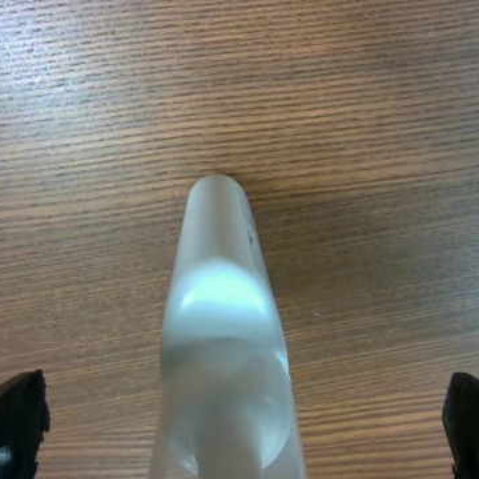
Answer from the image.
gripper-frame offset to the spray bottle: Left: 0.008 metres, up: 0.012 metres and forward: 0.007 metres.
